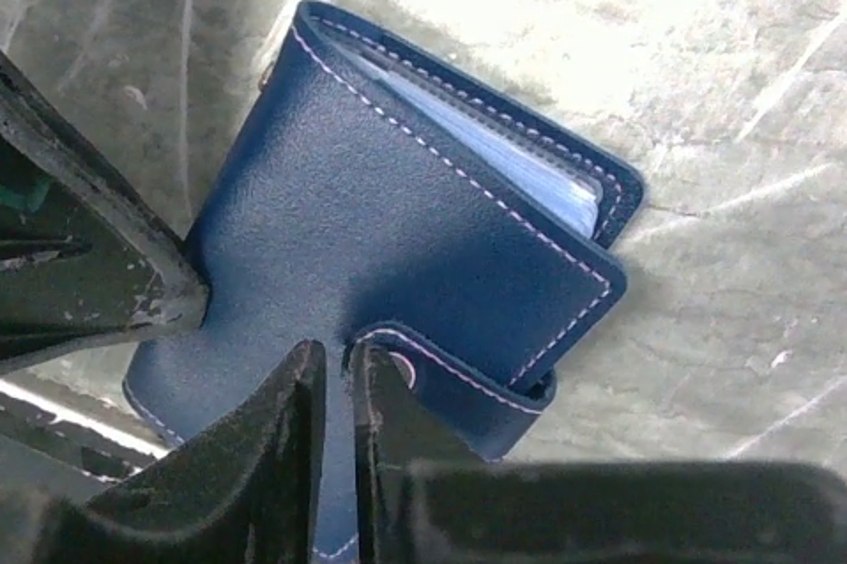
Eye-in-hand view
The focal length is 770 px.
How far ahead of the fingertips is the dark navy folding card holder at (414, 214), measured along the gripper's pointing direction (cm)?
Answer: Around 1.8 centimetres to go.
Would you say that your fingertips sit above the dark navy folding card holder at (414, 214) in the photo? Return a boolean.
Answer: False.
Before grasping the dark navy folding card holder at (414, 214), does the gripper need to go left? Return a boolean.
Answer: false
